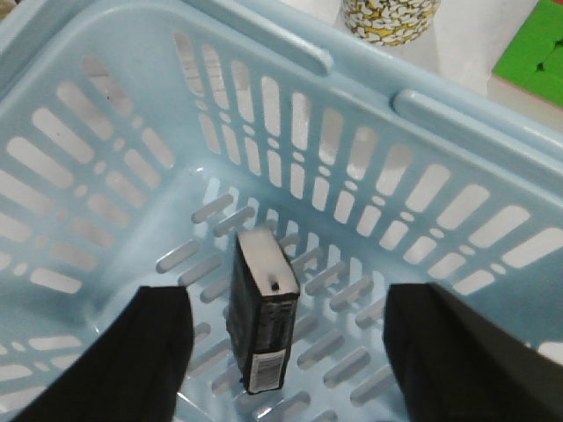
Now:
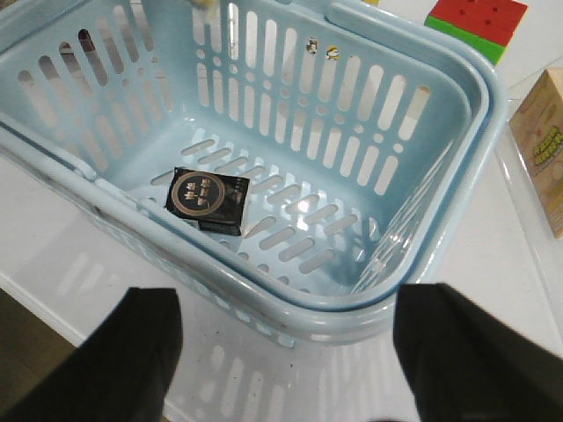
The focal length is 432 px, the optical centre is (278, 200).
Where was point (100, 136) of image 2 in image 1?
[78, 238]
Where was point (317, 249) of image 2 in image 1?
[373, 365]
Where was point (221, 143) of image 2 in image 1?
[241, 201]
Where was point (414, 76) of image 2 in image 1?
[549, 215]
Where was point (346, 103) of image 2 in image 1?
[419, 205]
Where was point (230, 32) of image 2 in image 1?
[238, 93]
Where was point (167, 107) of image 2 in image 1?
[167, 164]
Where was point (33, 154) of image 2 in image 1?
out of view
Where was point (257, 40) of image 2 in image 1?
[280, 110]
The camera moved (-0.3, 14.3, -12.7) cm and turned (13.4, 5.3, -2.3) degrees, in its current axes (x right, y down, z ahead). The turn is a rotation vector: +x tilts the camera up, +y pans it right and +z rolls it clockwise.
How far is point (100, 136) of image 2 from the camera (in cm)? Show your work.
In image 1: (78, 238)
Lens distortion: small
Without the rotation = (78, 238) rotated by (-13.4, -5.3, 2.3) degrees = (12, 339)
Parallax in y = 339 − 136 = 203 px
Pixels from centre = 339 − 200 = 139 px
Depth = (focal length × move down − pixels from centre × move ahead) ÷ parallax = (432 × 14.3 − 139 × (-12.7)) ÷ 203 = (6177.6 − (-1765.3)) ÷ 203 = 7942.9 ÷ 203 = 39.1 cm
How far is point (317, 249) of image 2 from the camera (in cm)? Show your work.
In image 1: (373, 365)
Lens distortion: small
Without the rotation = (373, 365) rotated by (-13.4, -5.3, 2.3) degrees = (332, 494)
Parallax in y = 494 − 249 = 245 px
Pixels from centre = 494 − 200 = 294 px
Depth = (focal length × move down − pixels from centre × move ahead) ÷ parallax = (432 × 14.3 − 294 × (-12.7)) ÷ 245 = (6177.6 − (-3733.8)) ÷ 245 = 9911.4 ÷ 245 = 40.5 cm
